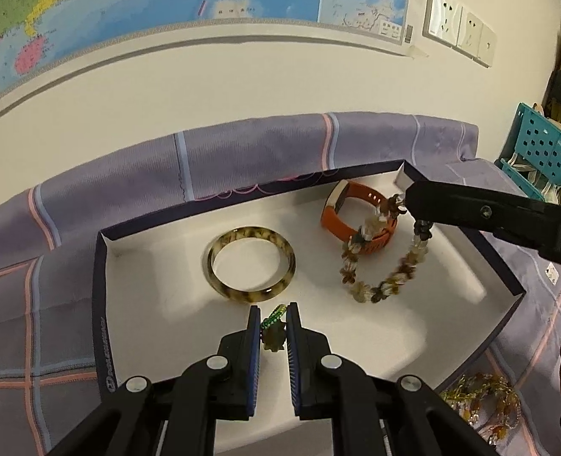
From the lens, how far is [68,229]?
8.20 inches

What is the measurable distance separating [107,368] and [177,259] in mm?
97

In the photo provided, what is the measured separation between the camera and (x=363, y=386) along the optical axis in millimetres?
64

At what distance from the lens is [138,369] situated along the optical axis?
0.407 ft

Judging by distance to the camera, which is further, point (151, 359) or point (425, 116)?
point (425, 116)

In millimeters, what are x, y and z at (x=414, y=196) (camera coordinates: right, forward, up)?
(63, 110, 16)

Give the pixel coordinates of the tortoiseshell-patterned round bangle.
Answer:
[251, 263]

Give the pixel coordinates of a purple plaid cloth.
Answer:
(7, 329)

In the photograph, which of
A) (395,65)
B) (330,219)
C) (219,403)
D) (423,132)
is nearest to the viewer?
(219,403)

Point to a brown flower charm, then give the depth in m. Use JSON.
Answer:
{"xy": [273, 333], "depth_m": 0.114}

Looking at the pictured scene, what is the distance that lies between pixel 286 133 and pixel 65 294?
0.263m

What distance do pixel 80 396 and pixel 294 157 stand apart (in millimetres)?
301

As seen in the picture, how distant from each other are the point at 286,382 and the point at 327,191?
0.165 m

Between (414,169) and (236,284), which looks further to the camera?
(414,169)

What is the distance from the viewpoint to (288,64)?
237 millimetres

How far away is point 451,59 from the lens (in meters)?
0.297

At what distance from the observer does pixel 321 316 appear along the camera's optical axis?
0.530 feet

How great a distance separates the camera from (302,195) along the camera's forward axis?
0.226 metres

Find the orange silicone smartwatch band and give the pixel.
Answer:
[340, 227]

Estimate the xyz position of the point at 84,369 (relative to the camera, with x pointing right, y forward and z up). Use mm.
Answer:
(-129, 115, -90)

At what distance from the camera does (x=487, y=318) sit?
162 millimetres
